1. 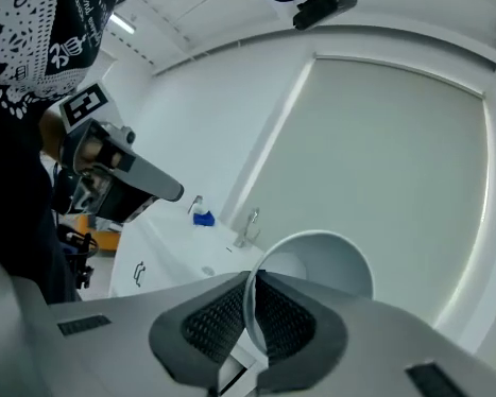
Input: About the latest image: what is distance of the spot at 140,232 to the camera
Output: 685 millimeters
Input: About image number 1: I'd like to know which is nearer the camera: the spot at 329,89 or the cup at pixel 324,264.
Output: The cup at pixel 324,264
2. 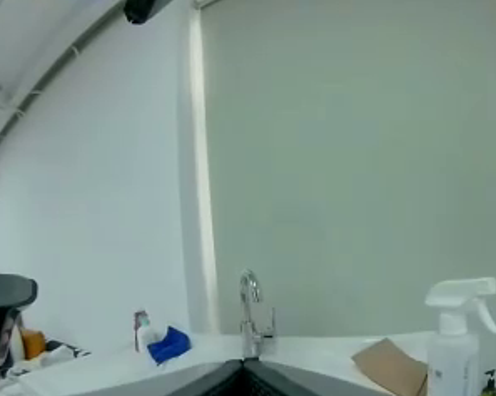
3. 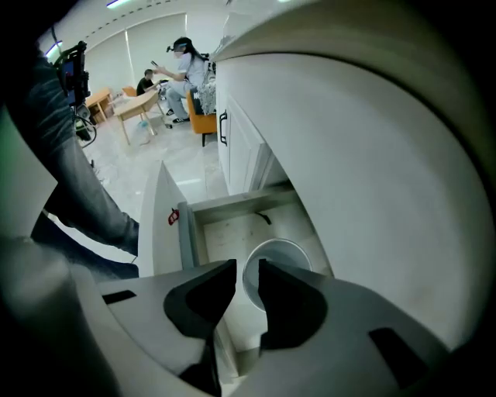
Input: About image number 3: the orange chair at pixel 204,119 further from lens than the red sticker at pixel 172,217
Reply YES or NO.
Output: YES
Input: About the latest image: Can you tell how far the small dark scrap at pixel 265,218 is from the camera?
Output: 221 millimeters
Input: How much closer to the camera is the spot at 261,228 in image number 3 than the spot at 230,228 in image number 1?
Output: 752 millimeters
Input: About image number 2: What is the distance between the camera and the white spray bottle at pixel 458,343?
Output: 196 millimeters
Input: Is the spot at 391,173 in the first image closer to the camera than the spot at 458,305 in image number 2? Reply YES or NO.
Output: NO
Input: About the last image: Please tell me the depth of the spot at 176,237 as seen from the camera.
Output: 113 millimeters
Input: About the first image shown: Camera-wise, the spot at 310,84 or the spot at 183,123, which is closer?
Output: The spot at 310,84
